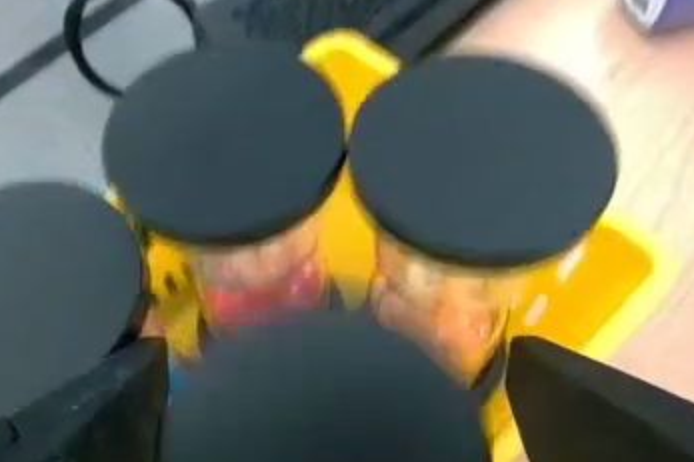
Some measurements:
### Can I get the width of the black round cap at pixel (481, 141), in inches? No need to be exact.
2 inches

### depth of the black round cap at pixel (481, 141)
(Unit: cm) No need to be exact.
11 centimetres

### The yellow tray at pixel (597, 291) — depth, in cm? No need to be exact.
16 centimetres

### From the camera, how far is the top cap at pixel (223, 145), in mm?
118 millimetres

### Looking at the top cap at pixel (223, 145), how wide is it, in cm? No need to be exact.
4 centimetres

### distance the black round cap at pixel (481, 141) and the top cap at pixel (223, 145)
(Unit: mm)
45 millimetres

